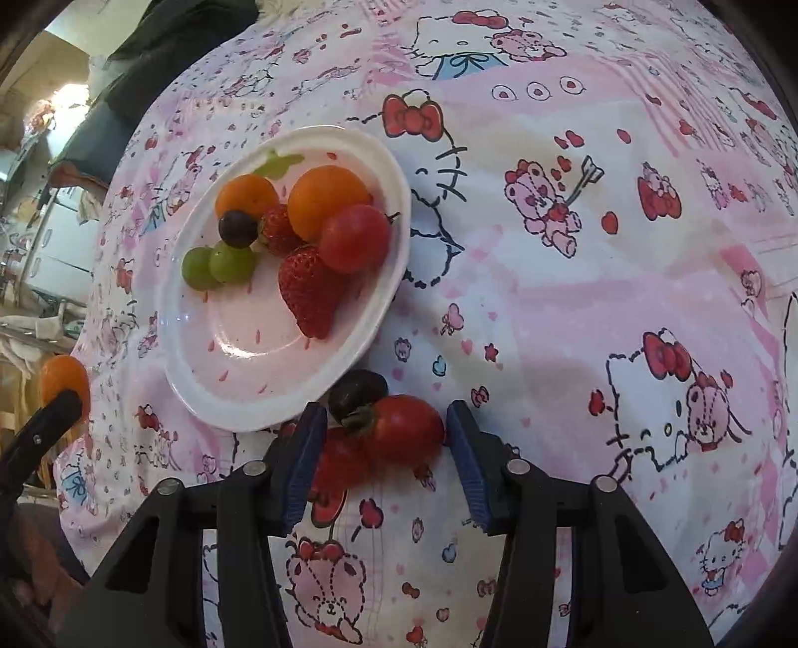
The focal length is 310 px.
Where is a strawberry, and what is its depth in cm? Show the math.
Pixel: (311, 291)
Endpoints: (293, 251), (332, 321)
Size in the image = √((332 − 293)² + (321 − 251)²) = 80 px
Physical size ≈ 4.0 cm
Depth = focal length × physical size / size in the image = 310 × 4.0 / 80 = 15.5 cm
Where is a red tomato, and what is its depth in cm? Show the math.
Pixel: (355, 237)
Endpoints: (318, 247), (391, 229)
Size in the image = √((391 − 318)² + (247 − 229)²) = 75 px
Physical size ≈ 3.2 cm
Depth = focal length × physical size / size in the image = 310 × 3.2 / 75 = 13.2 cm
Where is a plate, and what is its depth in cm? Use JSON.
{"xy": [242, 365], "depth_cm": 17.4}
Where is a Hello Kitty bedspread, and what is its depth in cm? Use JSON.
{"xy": [599, 163], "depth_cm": 10.2}
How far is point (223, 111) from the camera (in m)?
0.27
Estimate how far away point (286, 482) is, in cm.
7.3
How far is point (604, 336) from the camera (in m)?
0.09
